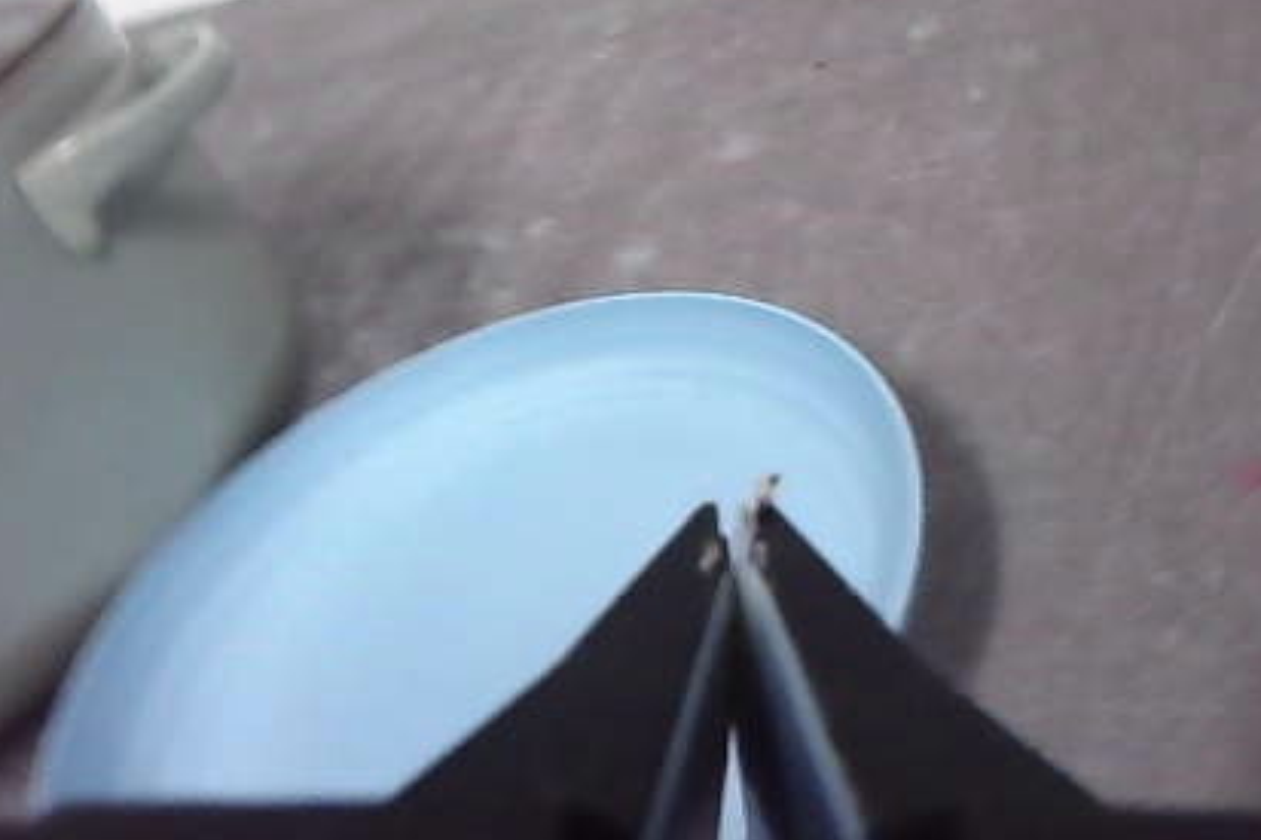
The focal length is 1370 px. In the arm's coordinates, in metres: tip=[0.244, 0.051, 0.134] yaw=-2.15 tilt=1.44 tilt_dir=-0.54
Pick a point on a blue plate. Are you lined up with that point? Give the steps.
Blue plate: at (410, 554)
Where the gripper would land if lowered straight down: below the image
Gap right in the image ≈ -0.123 m
Gap up in the image ≈ 0.166 m
Image right, in the arm's axes = (cos(yaw), sin(yaw)) = (cos(-2.15), sin(-2.15)) = (-0.547, -0.837)
Image up, in the arm's axes = (-sin(yaw), cos(yaw)) = (0.837, -0.547)
Move = gap right × image right + gap up × image up = -0.123 × (-0.547, -0.837) + 0.166 × (0.837, -0.547) = (0.206, 0.012) m
Goal = tip + move = (0.244, 0.051) + (0.206, 0.012) = (0.450, 0.063) m
Distance to move = √(0.206² + 0.012²) = 0.206 m
Lined up (within 0.02 m)? 0.206 ≥ 0.02, so no
